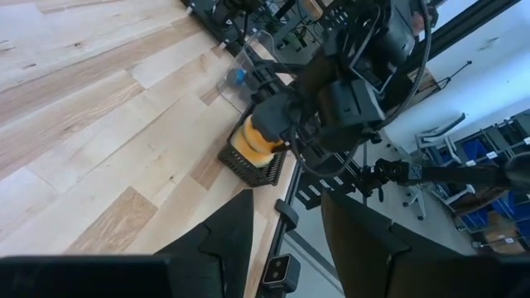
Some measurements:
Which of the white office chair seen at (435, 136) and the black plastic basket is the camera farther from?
the white office chair
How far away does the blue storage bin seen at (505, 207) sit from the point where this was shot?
436.9cm
